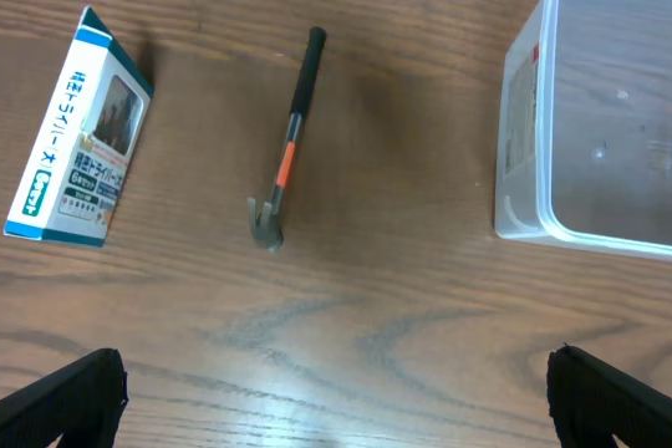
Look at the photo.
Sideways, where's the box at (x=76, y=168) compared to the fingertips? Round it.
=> 17 cm left
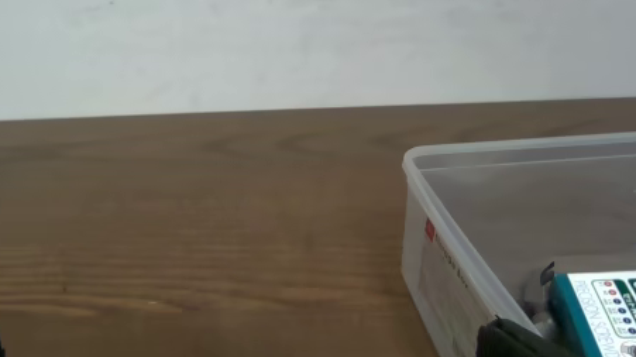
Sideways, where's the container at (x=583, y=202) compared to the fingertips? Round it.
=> 24 cm right
